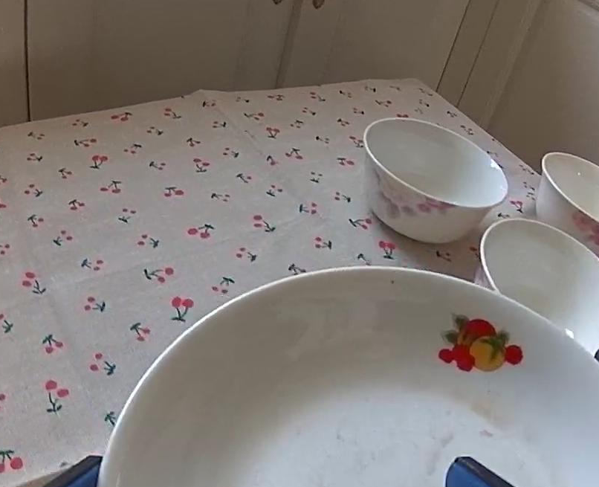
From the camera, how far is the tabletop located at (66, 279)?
Maybe 12 in.
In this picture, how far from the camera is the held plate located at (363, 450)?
It's roughly 7 in from the lens.
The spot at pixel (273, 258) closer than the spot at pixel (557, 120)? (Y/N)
Y
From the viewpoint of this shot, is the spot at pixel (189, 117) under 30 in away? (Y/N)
Y
